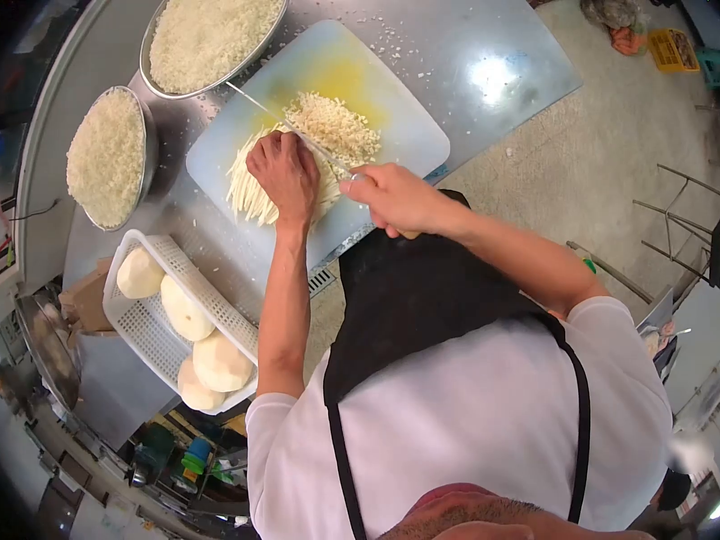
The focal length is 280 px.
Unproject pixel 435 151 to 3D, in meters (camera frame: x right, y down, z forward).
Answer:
(0.122, -0.196, 0.416)

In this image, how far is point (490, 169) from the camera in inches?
49.84

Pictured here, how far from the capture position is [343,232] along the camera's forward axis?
1.612 feet

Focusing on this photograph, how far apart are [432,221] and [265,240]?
0.375m

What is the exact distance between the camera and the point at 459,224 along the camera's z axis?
27.5 centimetres

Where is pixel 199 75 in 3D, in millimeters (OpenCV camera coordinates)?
(-267, -312, 310)

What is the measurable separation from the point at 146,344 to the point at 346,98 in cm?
78.4

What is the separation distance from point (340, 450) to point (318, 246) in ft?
1.217

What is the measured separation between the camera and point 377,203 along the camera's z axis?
0.291m

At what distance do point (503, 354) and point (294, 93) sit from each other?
473mm

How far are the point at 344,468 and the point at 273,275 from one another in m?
0.304

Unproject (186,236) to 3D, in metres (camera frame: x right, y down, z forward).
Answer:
(-0.402, -0.075, 0.546)

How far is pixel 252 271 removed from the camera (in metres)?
0.567

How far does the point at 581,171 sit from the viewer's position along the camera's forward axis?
125.2cm

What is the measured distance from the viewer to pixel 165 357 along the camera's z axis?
626 mm

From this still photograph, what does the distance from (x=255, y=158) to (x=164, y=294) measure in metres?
0.373

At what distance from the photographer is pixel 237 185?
440mm

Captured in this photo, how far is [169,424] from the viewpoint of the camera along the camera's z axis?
3.307m
